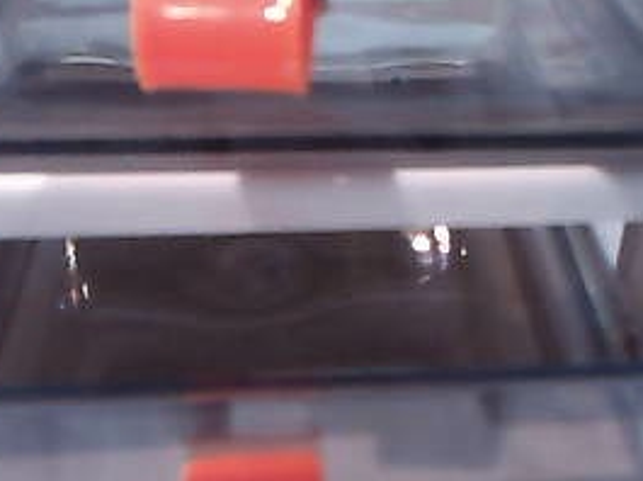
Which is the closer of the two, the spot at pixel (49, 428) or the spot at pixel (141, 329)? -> spot at pixel (49, 428)
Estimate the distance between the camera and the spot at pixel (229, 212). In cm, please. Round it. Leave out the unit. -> 12
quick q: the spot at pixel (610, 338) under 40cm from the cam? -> Yes
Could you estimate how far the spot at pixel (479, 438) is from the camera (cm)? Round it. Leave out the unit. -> 13
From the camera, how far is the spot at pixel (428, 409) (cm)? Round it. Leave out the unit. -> 12
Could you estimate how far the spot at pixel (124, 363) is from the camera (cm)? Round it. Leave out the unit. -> 18
